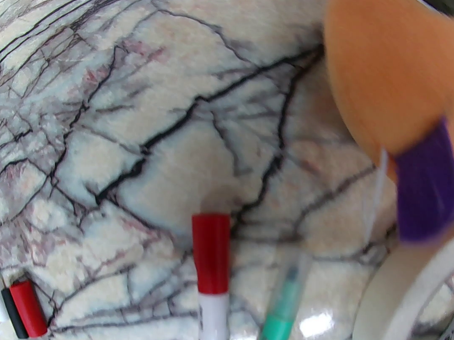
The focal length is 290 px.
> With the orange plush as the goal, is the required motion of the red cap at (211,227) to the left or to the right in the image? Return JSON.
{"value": "right"}
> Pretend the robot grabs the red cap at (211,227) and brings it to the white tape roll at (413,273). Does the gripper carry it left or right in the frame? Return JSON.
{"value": "right"}
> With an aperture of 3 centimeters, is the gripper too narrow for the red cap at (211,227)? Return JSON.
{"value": false}
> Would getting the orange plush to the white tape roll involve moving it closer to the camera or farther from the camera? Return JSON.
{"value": "farther"}
